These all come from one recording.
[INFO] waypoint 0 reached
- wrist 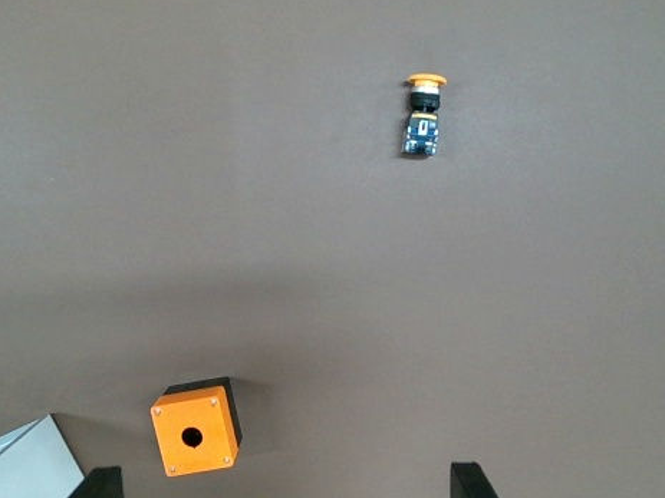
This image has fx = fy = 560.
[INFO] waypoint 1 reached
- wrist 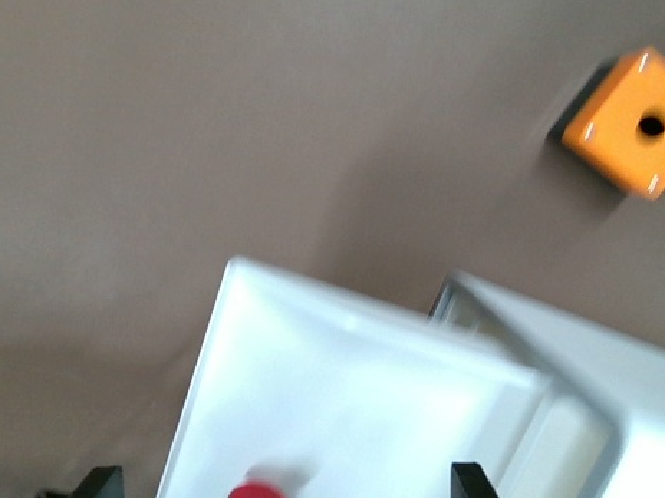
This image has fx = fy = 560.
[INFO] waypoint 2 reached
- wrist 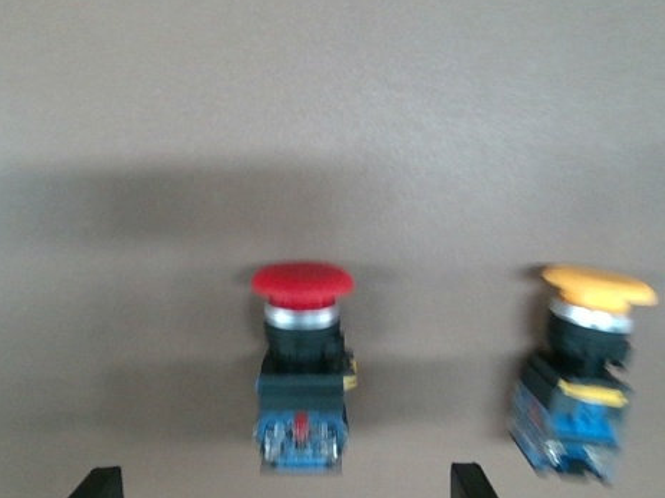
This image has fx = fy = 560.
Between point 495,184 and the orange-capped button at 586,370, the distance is 3.1 inches.
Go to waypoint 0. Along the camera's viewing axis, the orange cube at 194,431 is 22.3 inches out.
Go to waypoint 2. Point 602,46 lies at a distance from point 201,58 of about 6.1 inches.
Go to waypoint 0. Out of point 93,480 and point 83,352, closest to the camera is point 93,480.
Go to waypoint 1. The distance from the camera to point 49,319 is 19.2 inches.
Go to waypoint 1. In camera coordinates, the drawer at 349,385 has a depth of 13.7 inches.
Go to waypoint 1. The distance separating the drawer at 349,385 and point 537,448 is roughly 4.6 inches.
